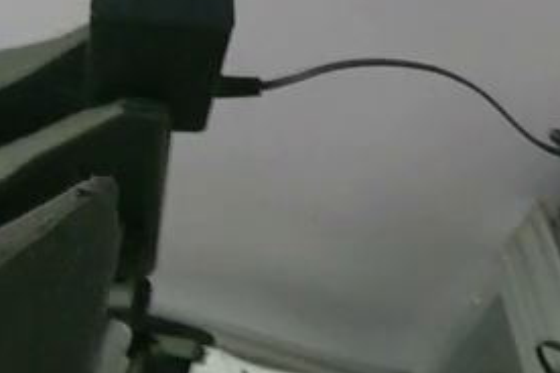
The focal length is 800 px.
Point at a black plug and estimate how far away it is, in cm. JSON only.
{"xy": [163, 11], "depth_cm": 19.2}
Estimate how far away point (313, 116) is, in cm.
76.5
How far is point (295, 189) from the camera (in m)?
0.806
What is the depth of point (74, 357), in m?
0.122
